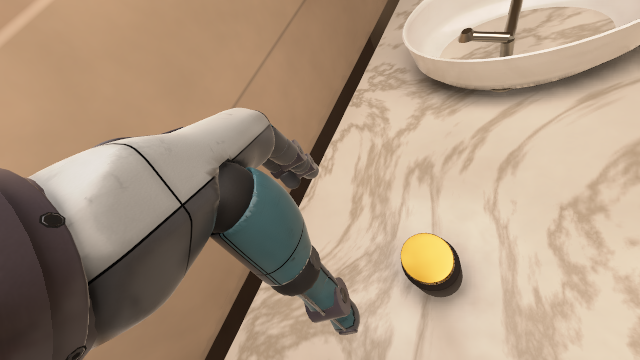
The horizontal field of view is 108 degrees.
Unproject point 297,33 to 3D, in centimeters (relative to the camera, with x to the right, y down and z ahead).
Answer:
(-6.5, -42.4, 67.9)

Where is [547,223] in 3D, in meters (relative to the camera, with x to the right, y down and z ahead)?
(0.400, 0.077, 0.413)

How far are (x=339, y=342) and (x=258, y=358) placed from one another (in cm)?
21.4

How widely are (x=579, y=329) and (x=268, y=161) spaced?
49.8 cm

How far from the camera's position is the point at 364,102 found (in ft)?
2.61

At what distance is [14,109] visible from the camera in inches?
12.67

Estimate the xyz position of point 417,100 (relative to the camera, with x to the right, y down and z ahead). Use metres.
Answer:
(0.286, -0.233, 0.688)

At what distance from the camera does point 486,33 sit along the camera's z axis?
0.50 m

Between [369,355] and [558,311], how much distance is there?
0.31m

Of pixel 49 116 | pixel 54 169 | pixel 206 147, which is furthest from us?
pixel 49 116

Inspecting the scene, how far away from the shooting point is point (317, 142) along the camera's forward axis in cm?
102.8

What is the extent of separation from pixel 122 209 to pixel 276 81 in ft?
2.15

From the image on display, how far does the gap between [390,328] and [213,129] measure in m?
0.50

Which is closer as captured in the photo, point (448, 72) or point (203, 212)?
point (203, 212)

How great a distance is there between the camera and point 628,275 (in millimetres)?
341

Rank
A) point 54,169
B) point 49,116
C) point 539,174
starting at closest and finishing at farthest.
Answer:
1. point 54,169
2. point 49,116
3. point 539,174

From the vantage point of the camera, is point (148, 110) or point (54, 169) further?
point (148, 110)

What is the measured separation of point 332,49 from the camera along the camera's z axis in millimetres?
808

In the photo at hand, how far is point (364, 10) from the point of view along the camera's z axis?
0.92 metres

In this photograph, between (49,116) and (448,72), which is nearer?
(49,116)

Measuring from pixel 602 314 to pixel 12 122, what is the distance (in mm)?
870

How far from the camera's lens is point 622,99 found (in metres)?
0.45

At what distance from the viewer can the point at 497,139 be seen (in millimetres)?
523
